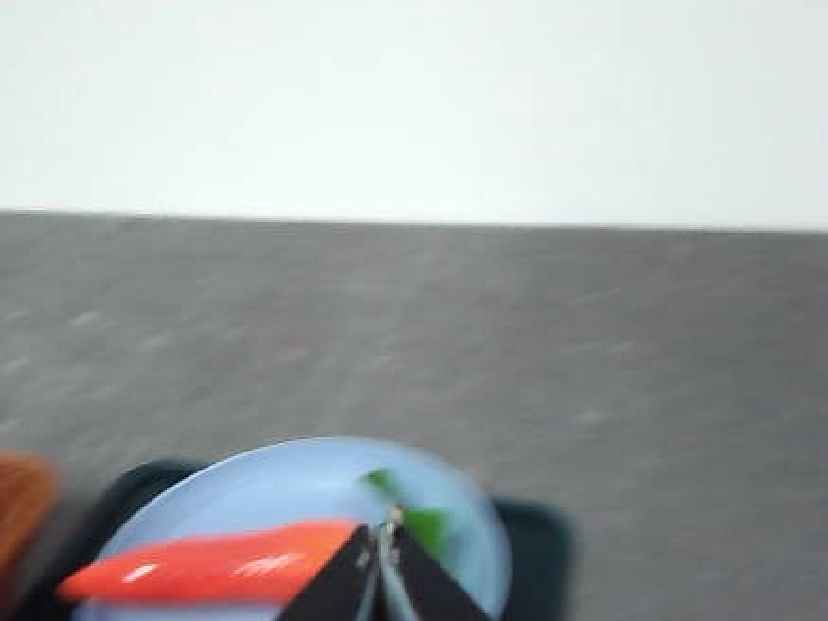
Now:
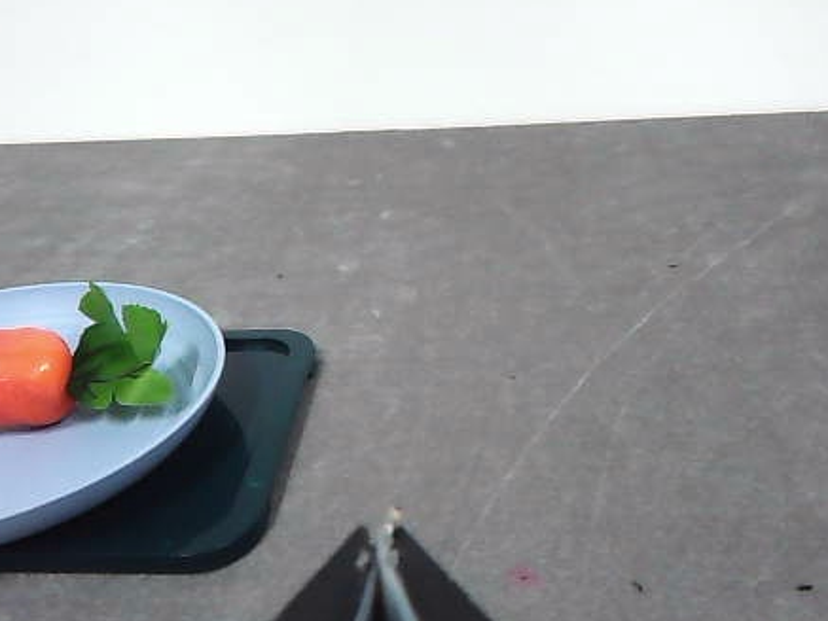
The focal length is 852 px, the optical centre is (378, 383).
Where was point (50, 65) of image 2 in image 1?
[294, 152]
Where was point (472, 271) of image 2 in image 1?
[717, 439]
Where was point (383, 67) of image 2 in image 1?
[616, 169]
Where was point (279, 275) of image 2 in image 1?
[521, 421]
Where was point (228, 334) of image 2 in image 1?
[483, 501]
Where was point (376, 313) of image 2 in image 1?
[622, 485]
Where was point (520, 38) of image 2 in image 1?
[765, 149]
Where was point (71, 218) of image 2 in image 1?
[318, 325]
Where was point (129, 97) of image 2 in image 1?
[364, 184]
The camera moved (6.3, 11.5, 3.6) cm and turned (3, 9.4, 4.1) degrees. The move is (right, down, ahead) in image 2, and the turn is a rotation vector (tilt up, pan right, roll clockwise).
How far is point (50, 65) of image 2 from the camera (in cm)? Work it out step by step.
Match in image 1: (294, 152)
Lens distortion: small
With the camera's turn undone = (294, 152) rotated by (-3, -9.4, -4.1) degrees = (136, 205)
Shift in y = 205 - 65 = 140 px
Pixels from centre = 205 - 383 = -178 px
Depth = (focal length * move down - pixels from centre * move ahead) / shift = (852 * 11.5 - (-178) * 3.6) / 140 = (9798 - (-640.8)) / 140 = 10438.8 / 140 = 74.6 cm
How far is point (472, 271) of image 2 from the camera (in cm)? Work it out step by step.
Match in image 1: (717, 439)
Lens distortion: small
With the camera's turn undone = (717, 439) rotated by (-3, -9.4, -4.1) degrees = (569, 462)
Shift in y = 462 - 271 = 191 px
Pixels from centre = 462 - 383 = 79 px
Depth = (focal length * move down - pixels from centre * move ahead) / shift = (852 * 11.5 - 79 * 3.6) / 191 = (9798 - 284.4) / 191 = 9513.6 / 191 = 49.8 cm
